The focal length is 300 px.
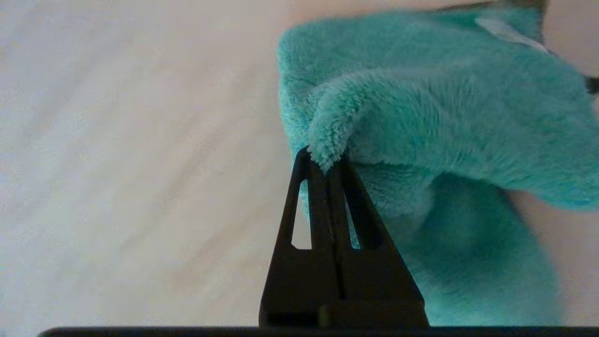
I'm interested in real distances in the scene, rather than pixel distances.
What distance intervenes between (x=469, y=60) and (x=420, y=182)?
0.208 feet

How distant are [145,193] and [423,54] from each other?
17.7 centimetres

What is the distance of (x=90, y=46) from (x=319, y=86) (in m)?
0.153

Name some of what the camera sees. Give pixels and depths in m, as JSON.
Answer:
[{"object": "cloth", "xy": [445, 117], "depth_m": 0.133}]

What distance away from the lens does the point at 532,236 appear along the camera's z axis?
163 millimetres

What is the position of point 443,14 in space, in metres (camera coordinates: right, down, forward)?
(0.080, -0.087, 0.167)

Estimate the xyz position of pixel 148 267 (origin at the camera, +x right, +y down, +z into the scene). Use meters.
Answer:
(-0.094, 0.059, 0.183)

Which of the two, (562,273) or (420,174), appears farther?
(562,273)

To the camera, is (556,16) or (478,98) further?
(556,16)

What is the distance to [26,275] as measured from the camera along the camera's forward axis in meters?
0.190

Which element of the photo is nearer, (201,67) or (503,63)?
(503,63)

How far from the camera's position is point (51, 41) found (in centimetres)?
19.1

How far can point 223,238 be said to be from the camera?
0.588 feet

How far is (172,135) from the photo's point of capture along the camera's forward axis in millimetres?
183

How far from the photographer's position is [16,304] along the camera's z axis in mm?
190

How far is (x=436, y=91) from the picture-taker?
0.132 meters

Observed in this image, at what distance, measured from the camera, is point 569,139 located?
13.4 cm

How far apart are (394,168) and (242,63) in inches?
4.29
